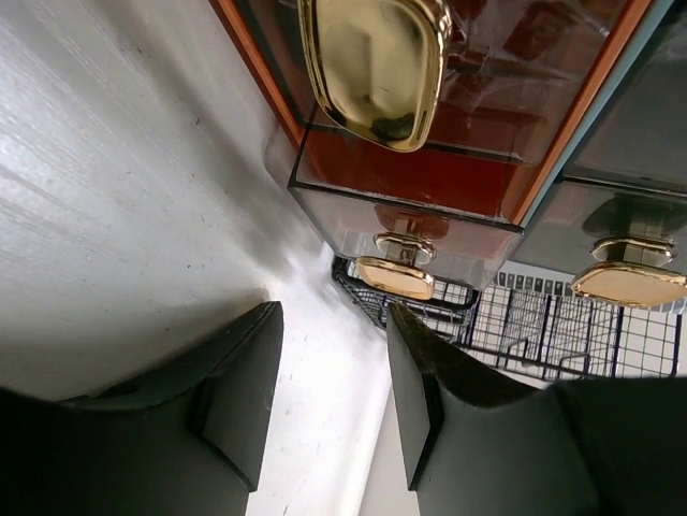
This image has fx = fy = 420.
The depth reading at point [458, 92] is 88 mm.
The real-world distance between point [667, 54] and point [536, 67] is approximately 19 mm.
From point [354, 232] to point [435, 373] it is 77 mm.
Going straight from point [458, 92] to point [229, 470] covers 93 mm.
